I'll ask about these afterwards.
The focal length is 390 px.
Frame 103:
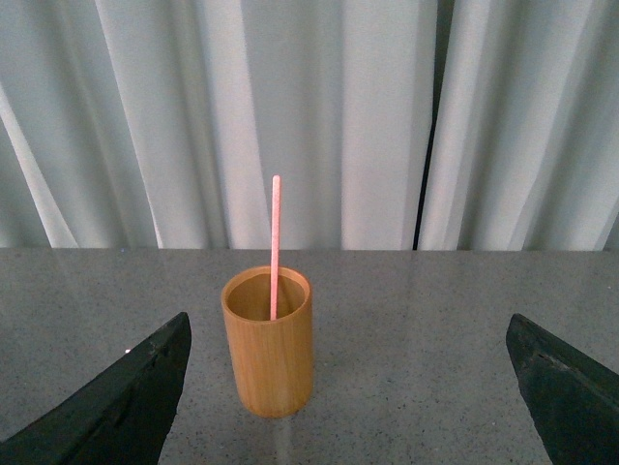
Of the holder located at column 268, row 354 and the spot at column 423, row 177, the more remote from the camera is the spot at column 423, row 177.
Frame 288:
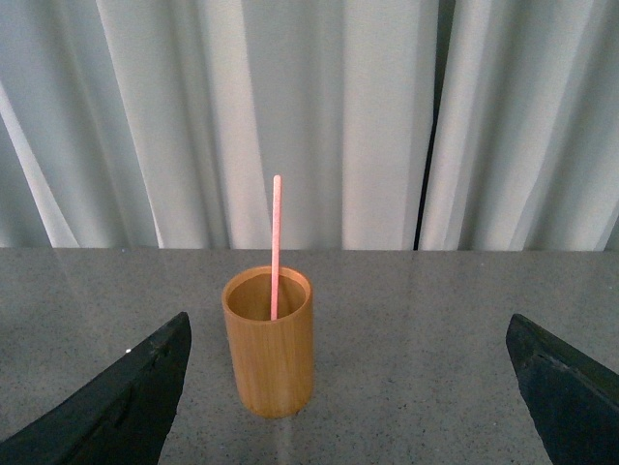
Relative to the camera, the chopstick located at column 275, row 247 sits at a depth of 0.37 metres.
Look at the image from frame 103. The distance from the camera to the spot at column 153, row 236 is 0.68 metres.
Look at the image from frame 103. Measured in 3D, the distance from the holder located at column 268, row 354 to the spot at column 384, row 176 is 0.35 metres.
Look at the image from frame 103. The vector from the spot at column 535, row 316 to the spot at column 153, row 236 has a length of 0.61 metres.
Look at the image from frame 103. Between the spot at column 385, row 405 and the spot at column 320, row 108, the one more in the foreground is the spot at column 385, row 405.
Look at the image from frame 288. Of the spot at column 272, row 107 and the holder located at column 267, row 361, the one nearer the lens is the holder located at column 267, row 361.
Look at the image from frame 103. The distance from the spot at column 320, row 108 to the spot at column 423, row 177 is 0.20 metres.
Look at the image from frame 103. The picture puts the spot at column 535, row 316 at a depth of 0.50 metres.
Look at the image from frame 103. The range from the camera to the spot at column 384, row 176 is 0.58 metres.
